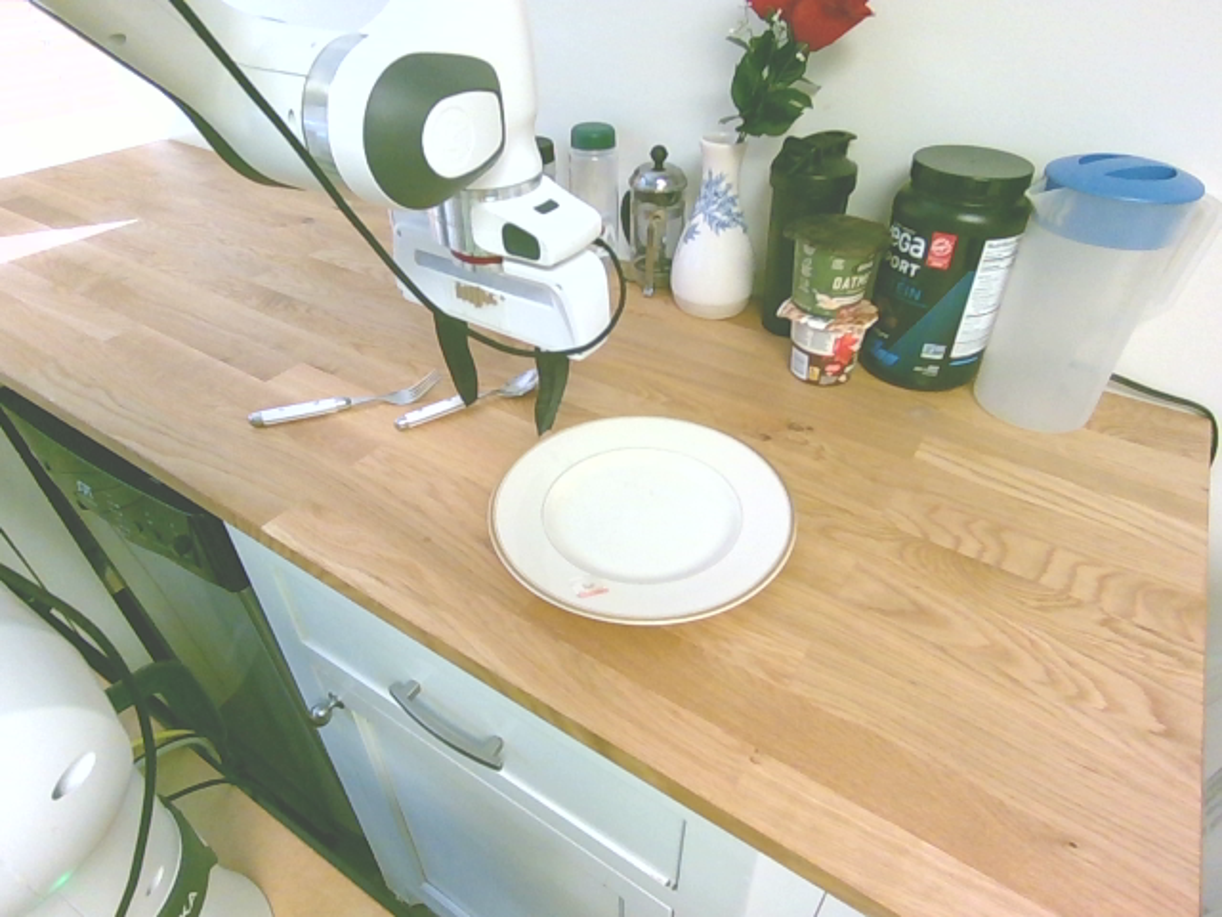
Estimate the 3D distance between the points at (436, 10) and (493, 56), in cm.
4.3
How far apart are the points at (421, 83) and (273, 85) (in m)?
0.092
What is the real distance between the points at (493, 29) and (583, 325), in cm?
19.5
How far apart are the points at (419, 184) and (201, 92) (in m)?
0.133
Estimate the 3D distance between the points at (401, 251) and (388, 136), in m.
0.217
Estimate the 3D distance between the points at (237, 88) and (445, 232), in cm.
15.3
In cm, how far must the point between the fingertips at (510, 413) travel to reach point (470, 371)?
5.2
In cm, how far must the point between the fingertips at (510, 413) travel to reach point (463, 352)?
6.9
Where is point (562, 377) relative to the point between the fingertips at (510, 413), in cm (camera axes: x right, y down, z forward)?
5.0, -2.7, -5.4
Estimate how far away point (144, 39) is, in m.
0.383
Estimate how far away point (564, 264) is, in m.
0.532
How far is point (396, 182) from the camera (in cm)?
42.6
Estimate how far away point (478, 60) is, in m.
0.440
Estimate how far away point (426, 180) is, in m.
0.431
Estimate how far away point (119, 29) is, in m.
0.372
